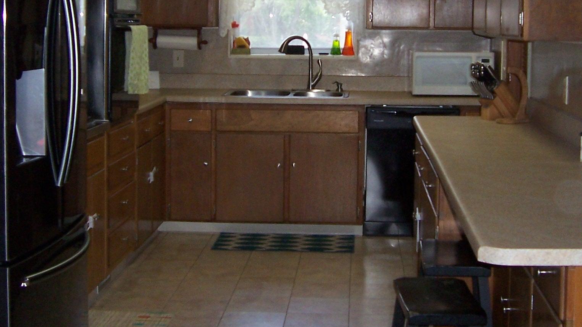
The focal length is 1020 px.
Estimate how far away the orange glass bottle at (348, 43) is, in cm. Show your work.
Endpoints: (348, 28), (348, 55)
True size ~ 19.6 cm
Size in the image = 55 - 28 = 27 px
Distance = focal length * true size / size in the image = 1020 * 19.6 / 27 = 740.4 cm
